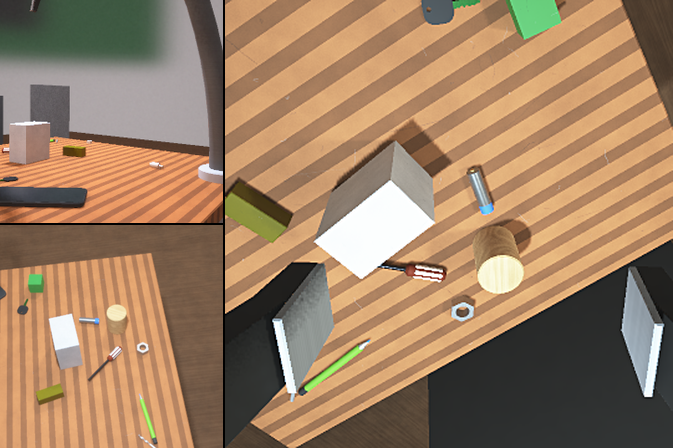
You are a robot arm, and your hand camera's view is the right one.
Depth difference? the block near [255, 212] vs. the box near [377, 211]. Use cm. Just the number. 7.3
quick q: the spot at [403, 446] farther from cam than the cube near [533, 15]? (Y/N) Y.
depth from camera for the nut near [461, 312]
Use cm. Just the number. 59.5
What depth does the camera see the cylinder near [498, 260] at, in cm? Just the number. 49.0
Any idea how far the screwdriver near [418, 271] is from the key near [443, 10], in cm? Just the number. 26.9
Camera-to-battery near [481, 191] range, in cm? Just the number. 50.4
